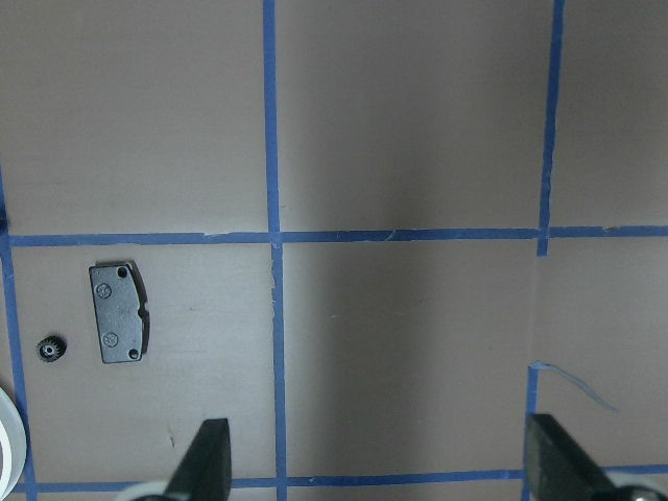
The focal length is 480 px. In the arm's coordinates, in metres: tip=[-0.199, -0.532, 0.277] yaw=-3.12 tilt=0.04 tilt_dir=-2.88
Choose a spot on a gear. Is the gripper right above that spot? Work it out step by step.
Gear: pixel (52, 347)
Going straight down, the gripper lands at: (341, 283)
Error right in the picture ≈ -0.259 m
Error up in the picture ≈ -0.048 m
Picture right, in the arm's axes = (cos(yaw), sin(yaw)) = (cos(-3.12), sin(-3.12)) = (-1.000, -0.022)
Picture up, in the arm's axes = (-sin(yaw), cos(yaw)) = (0.022, -1.000)
Move = error right × picture right + error up × picture up = -0.259 × (-1.000, -0.022) + (-0.048) × (0.022, -1.000) = (0.258, 0.054) m
Goal = tip + move = (-0.199, -0.532) + (0.258, 0.054) = (0.059, -0.478) m
Length of the move = √(0.258² + 0.054²) = 0.264 m
Lined up (within 0.02 m)? 0.264 ≥ 0.02, so no
